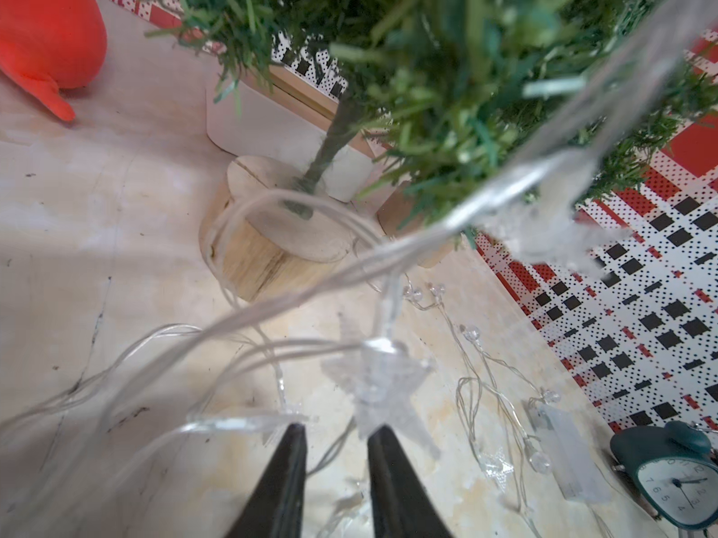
The gap from the gripper tips to the orange shark plush seen at (42, 40) is around 10.2 inches.
